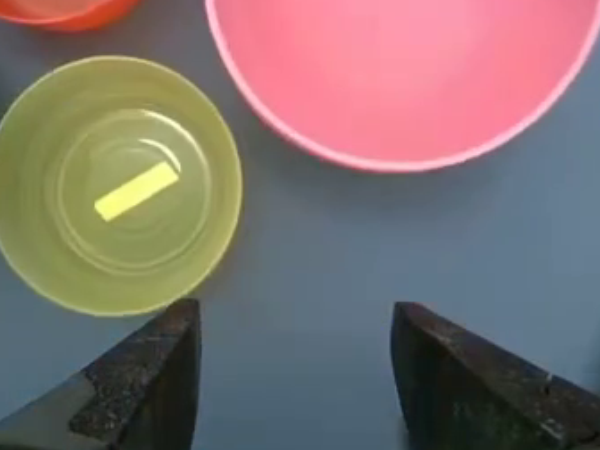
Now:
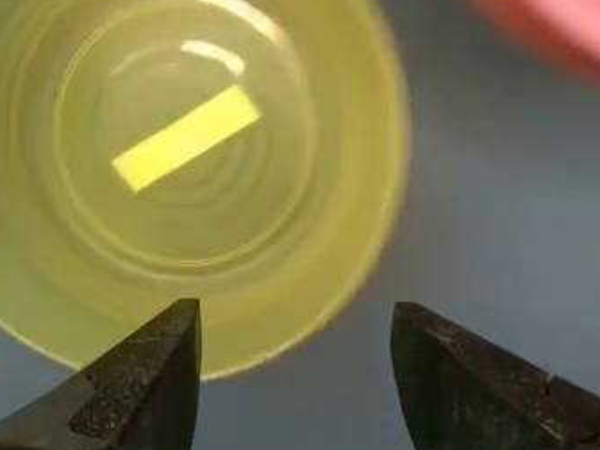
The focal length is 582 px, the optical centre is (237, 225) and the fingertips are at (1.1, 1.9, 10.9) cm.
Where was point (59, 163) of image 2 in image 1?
[60, 203]
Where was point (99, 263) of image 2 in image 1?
[81, 263]
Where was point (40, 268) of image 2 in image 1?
[48, 261]
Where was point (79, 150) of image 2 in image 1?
[73, 196]
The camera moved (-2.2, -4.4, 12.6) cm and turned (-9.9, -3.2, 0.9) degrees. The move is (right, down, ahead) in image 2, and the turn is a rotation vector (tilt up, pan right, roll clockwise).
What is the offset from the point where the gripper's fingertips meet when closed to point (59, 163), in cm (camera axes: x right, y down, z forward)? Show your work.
Same point in image 1: (60, 203)
Lens distortion: small
Without the rotation = (60, 203) rotated by (9.9, 3.2, -0.9) degrees = (91, 104)
Disparity in y = 104 − 163 = -59 px
Pixels from centre = 104 − 225 = -121 px
Depth = (focal length × move down − pixels from centre × move ahead) / disparity = (582 × (-4.4) − (-121) × 12.6) / (-59) = (-2560.8 − (-1524.6)) / (-59) = -1036.2 / (-59) = 17.6 cm
Right of the camera = (x − centre x) × depth / focal length = (59 − 237) × 17.6 / 582 = -5.4 cm
Down from the camera = (y − centre y) × depth / focal length = (163 − 225) × 17.6 / 582 = -1.9 cm
Offset = (right, down, depth) − fingertips = (-5.4, -1.9, 17.6) − (1.1, 1.9, 10.9) = (-6.5, -3.8, 6.7) cm
Between the fingers? no
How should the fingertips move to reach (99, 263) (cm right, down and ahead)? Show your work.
Same point in image 1: (81, 263)
Lens distortion: small
Without the rotation = (81, 263) rotated by (9.9, 3.2, -0.9) degrees = (115, 164)
Disparity in y = 164 − 263 = -99 px
Pixels from centre = 164 − 225 = -61 px
Depth = (focal length × move down − pixels from centre × move ahead) / disparity = (582 × (-4.4) − (-61) × 12.6) / (-99) = (-2560.8 − (-768.6)) / (-99) = -1792.2 / (-99) = 18.1 cm
Right of the camera = (x − centre x) × depth / focal length = (99 − 237) × 18.1 / 582 = -4.3 cm
Down from the camera = (y − centre y) × depth / focal length = (263 − 225) × 18.1 / 582 = 1.2 cm
Offset = (right, down, depth) − fingertips = (-4.3, 1.2, 18.1) − (1.1, 1.9, 10.9) = (-5.4, -0.7, 7.2) cm
Between the fingers? no
